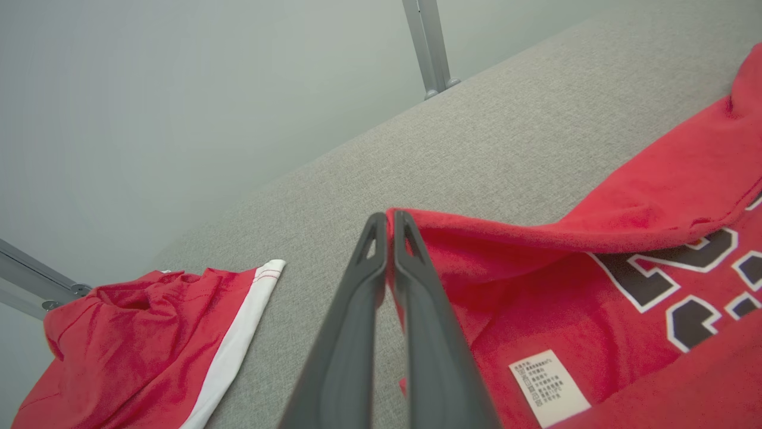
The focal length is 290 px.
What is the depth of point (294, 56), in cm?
58.3
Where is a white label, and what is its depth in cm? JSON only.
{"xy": [556, 401], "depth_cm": 14.2}
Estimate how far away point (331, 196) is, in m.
0.316
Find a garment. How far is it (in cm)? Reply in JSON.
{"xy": [149, 340], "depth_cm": 20.9}
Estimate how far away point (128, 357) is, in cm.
19.4
